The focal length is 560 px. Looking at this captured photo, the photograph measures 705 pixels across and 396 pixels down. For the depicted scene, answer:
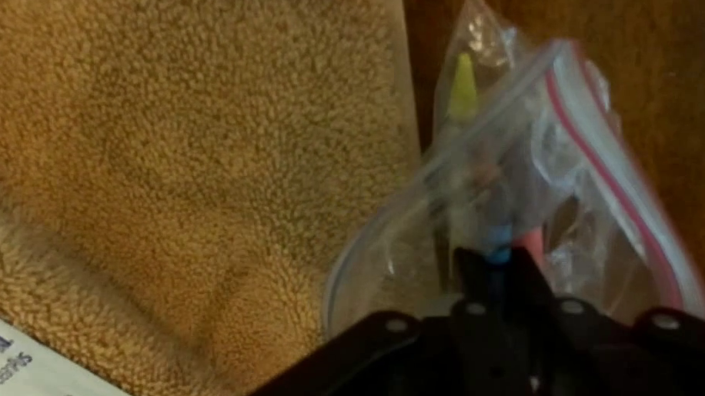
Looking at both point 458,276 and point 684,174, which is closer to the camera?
point 458,276

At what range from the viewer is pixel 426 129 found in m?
0.17

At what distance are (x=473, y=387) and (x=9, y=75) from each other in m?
0.15

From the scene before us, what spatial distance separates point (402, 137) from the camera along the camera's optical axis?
169mm

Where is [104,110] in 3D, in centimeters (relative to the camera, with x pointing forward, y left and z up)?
(16.6, 7.0, 2.5)

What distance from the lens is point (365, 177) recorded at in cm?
17.3

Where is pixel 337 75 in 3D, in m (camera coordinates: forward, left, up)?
(0.161, 0.004, 0.035)

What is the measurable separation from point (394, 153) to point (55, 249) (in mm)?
105

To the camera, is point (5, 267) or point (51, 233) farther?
point (51, 233)

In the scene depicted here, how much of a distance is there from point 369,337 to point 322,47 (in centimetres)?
8.4

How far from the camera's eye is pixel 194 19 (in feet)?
0.51

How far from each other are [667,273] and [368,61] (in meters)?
0.11

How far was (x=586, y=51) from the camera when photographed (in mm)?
163

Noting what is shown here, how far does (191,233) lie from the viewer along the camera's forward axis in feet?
0.59

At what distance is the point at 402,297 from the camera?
0.585 feet

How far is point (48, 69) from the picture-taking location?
0.16 m

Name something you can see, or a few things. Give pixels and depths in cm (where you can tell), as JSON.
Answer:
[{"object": "blue crayon", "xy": [499, 251], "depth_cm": 15.9}, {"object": "clear plastic bag", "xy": [617, 181]}]
